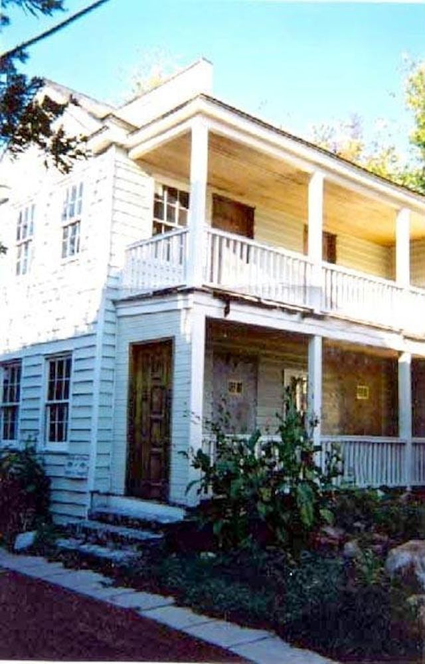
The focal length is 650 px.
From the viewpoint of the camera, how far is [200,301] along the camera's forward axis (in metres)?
8.14

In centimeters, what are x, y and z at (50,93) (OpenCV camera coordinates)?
(-272, -399, 1091)

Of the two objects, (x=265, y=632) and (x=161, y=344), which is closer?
(x=265, y=632)

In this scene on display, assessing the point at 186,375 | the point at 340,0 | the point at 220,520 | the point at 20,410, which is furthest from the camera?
the point at 20,410

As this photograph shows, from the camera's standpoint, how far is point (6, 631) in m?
4.81

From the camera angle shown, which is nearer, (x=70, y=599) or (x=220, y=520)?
(x=70, y=599)

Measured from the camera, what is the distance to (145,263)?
9070mm

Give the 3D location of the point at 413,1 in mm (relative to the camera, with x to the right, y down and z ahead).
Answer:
(1707, -2808, 5531)

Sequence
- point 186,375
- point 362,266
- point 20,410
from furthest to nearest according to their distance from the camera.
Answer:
point 362,266 > point 20,410 > point 186,375

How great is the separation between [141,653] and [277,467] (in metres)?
3.40

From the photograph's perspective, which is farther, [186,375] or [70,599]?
[186,375]

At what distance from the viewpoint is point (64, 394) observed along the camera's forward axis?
32.7 ft

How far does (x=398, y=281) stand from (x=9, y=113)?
789cm

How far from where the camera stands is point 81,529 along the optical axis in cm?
809

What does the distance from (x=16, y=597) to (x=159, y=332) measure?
150 inches

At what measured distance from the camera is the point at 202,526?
664 cm

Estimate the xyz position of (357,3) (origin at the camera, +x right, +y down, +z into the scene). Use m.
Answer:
(1.28, -2.90, 5.75)

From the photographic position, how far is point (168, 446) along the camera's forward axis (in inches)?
340

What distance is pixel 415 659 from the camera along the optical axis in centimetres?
433

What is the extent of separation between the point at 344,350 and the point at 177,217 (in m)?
4.53

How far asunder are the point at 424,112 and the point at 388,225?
8858mm

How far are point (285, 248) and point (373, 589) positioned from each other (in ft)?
26.4

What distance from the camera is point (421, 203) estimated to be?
11.7m
